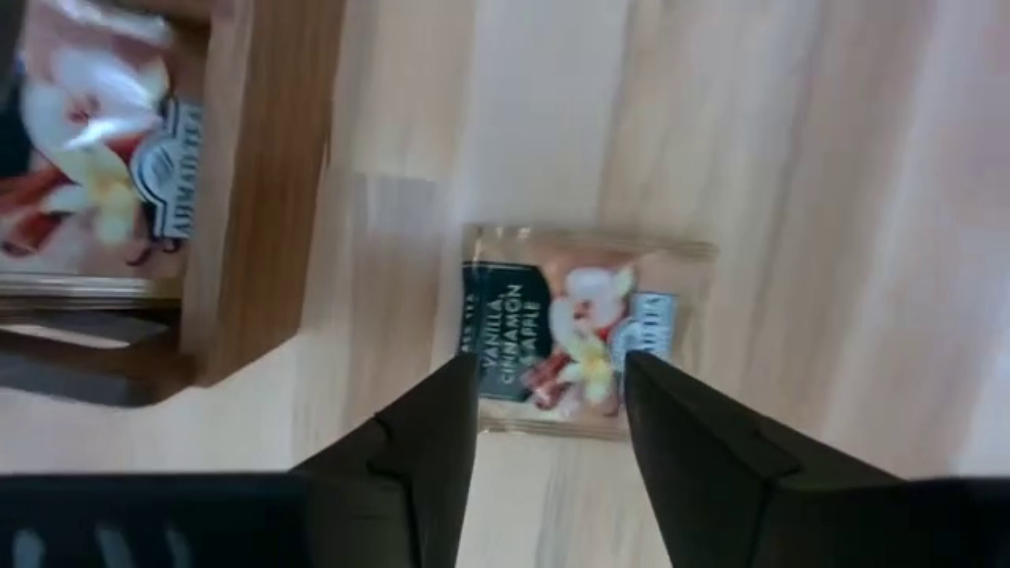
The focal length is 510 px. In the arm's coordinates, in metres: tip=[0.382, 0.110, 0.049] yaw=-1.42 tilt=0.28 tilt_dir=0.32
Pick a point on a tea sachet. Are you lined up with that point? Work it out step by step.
Tea sachet: pixel (576, 322)
Spot straight below the gripper: (549, 338)
Offset right in the image: about 0.009 m
Offset up in the image: about 0.006 m
Image right, in the arm's axes = (cos(yaw), sin(yaw)) = (cos(-1.42), sin(-1.42)) = (0.150, -0.989)
Image up, in the arm's axes = (-sin(yaw), cos(yaw)) = (0.989, 0.150)
Move = offset right * image right + offset up * image up = 0.009 * (0.150, -0.989) + 0.006 * (0.989, 0.150) = (0.007, -0.008) m
Goal = tip + move = (0.382, 0.110) + (0.007, -0.008) = (0.389, 0.102) m
Length of the move = sqrt(0.007^2 + (-0.008)^2) = 0.011 m
Lined up (within 0.02 m)? 0.011 < 0.02, so yes
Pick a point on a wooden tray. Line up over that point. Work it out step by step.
Wooden tray: pixel (262, 188)
Spot straight below the gripper: (549, 338)
Offset right in the image: about -0.071 m
Offset up in the image: about 0.043 m
Image right, in the arm's axes = (cos(yaw), sin(yaw)) = (cos(-1.42), sin(-1.42)) = (0.150, -0.989)
Image up, in the arm's axes = (-sin(yaw), cos(yaw)) = (0.989, 0.150)
Move = offset right * image right + offset up * image up = -0.071 * (0.150, -0.989) + 0.043 * (0.989, 0.150) = (0.032, 0.077) m
Goal = tip + move = (0.382, 0.110) + (0.032, 0.077) = (0.414, 0.187) m
Length of the move = sqrt(0.032^2 + 0.077^2) = 0.083 m
Lined up before moving (within 0.02 m)? 0.083 >= 0.02, so no
